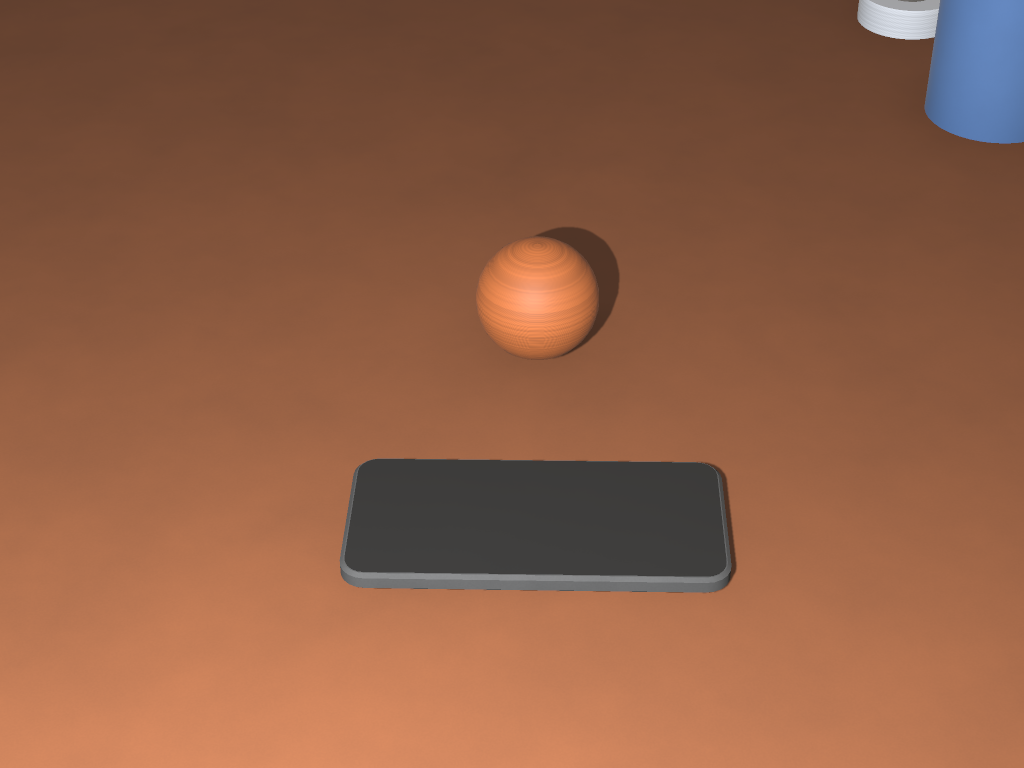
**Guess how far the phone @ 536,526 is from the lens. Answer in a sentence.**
It's about 0.694 m away.

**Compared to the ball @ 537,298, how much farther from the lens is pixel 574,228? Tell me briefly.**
0.133 m, approximately.

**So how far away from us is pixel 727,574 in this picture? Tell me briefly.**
Depth: 0.672 m.

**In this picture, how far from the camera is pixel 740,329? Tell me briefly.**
0.821 m or so.

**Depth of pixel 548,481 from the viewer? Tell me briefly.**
0.717 m.

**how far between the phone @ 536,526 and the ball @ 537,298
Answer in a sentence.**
It's about 0.118 m.

